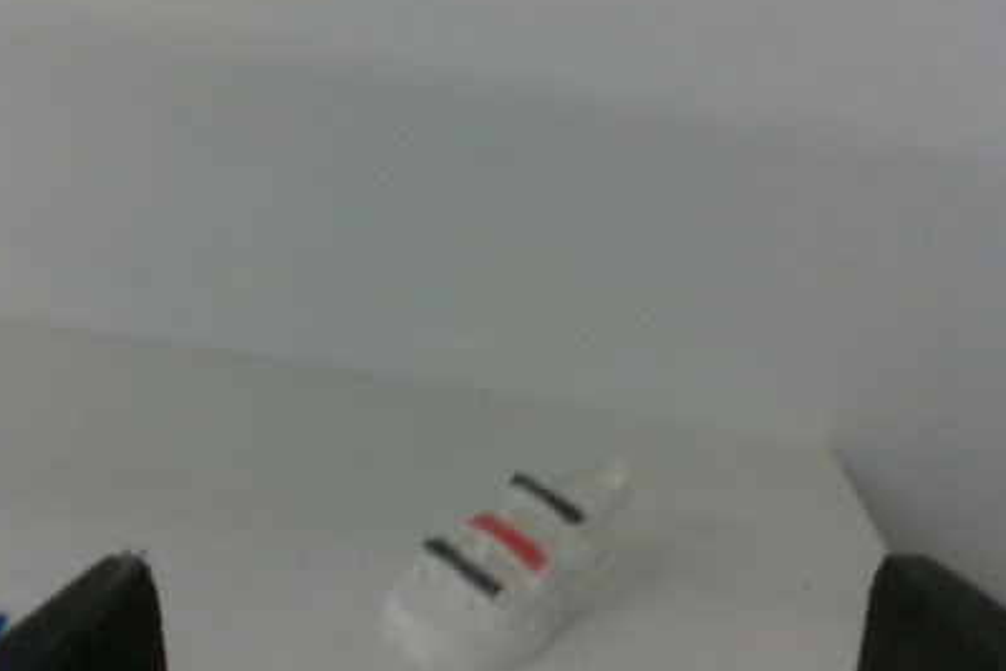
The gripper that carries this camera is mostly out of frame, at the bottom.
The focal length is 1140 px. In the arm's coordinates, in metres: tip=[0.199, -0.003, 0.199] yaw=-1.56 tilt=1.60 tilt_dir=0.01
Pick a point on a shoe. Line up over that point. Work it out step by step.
Shoe: pixel (508, 563)
Where the gripper would land: below the picture
Gap right in the picture ~ 0.035 m
Gap up in the picture ~ 0.285 m
Picture right, in the arm's axes = (cos(yaw), sin(yaw)) = (cos(-1.56), sin(-1.56)) = (0.011, -1.000)
Picture up, in the arm's axes = (-sin(yaw), cos(yaw)) = (1.000, 0.011)
Move = gap right * picture right + gap up * picture up = 0.035 * (0.011, -1.000) + 0.285 * (1.000, 0.011) = (0.285, -0.032) m
New position = tip + move = (0.199, -0.003) + (0.285, -0.032) = (0.484, -0.035) m
Distance to move = sqrt(0.285**2 + (-0.032)**2) = 0.287 m
Lined up to begin with (within 0.02 m)? 0.287 >= 0.02, so no
